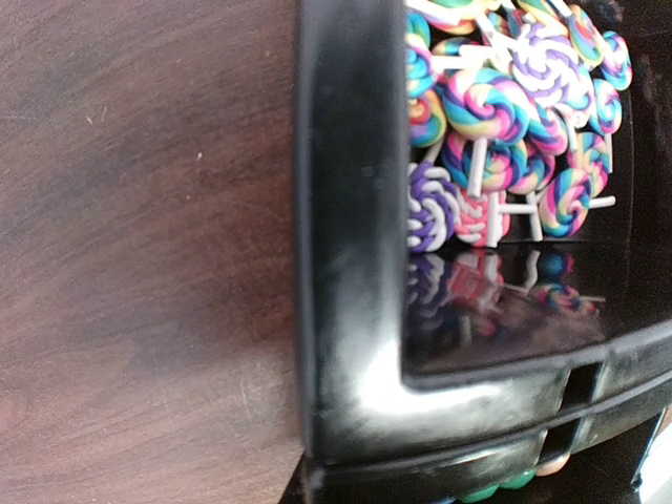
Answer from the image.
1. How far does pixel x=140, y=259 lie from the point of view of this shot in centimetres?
10.8
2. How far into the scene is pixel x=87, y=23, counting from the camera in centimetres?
8.4
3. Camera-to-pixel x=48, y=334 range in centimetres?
10.5
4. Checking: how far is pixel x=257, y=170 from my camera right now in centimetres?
11.0
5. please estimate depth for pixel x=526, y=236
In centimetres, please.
11.4
